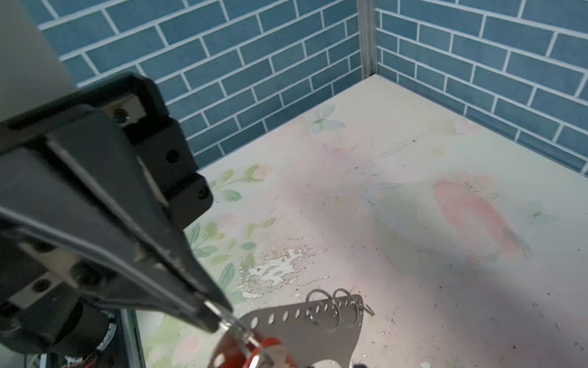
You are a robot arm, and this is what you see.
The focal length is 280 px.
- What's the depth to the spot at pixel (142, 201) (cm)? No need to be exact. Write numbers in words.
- Nine centimetres
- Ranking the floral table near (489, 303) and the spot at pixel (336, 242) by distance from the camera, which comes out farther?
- The spot at pixel (336, 242)
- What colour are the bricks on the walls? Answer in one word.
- Blue
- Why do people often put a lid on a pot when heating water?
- A lid keeps the heat in, so the water boils sooner.
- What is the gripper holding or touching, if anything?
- Its tip is at a red and grey object with a row of holes along its edge, at the bottom of the photo.
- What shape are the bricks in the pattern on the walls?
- They are rectangular.
